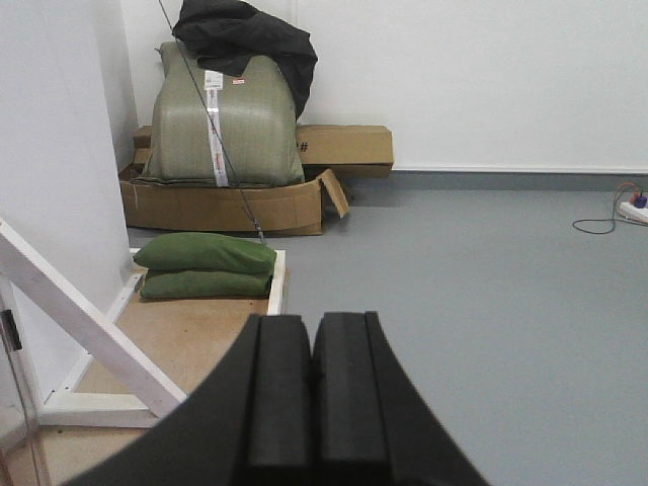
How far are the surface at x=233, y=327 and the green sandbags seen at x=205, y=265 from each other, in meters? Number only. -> 0.248
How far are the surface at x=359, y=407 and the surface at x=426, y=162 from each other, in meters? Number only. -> 2.694
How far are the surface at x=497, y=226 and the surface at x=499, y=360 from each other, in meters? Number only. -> 0.972
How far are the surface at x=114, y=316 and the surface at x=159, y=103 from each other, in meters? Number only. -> 0.898
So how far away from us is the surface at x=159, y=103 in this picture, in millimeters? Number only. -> 2057
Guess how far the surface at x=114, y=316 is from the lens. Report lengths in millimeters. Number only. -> 1625
